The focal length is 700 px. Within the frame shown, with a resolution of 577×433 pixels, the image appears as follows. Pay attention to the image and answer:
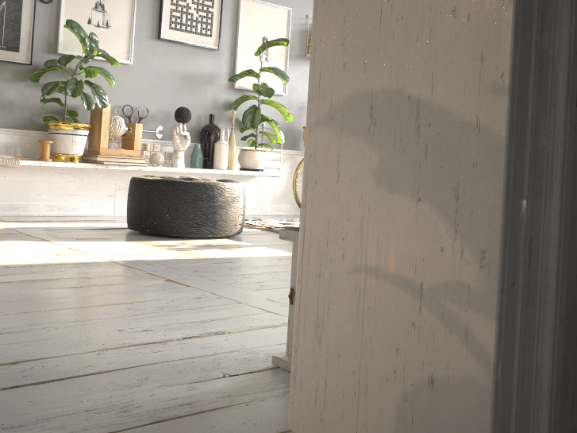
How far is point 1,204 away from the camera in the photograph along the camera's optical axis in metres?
4.86

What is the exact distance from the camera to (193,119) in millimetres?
5783

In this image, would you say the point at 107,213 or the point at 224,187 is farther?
the point at 107,213

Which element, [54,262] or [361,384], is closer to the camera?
[361,384]

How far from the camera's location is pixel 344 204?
120cm

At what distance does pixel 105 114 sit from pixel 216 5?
147 cm

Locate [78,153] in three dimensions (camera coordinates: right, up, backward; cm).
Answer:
(-145, 44, -488)

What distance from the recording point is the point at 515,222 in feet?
3.21

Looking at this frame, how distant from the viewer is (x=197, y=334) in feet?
6.37

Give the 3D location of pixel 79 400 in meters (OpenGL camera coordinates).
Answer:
(-0.40, -0.35, -1.39)

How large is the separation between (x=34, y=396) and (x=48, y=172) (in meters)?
3.90

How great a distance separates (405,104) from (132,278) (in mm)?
1876

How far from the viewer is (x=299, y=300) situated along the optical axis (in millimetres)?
1286

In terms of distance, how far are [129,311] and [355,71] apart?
1.30 metres

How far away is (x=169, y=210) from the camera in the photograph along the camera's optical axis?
4.09 meters

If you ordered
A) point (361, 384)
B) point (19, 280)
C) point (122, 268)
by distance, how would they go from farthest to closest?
point (122, 268) → point (19, 280) → point (361, 384)

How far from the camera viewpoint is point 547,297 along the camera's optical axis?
40.3 inches

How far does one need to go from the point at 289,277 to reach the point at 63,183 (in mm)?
2751

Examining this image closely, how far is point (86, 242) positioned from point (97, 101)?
150 cm

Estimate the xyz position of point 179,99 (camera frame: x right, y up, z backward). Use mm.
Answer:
(-887, 950, -5681)

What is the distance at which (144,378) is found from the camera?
155cm

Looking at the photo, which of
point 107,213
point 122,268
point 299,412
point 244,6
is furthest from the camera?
point 244,6

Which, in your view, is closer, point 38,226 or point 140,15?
point 38,226
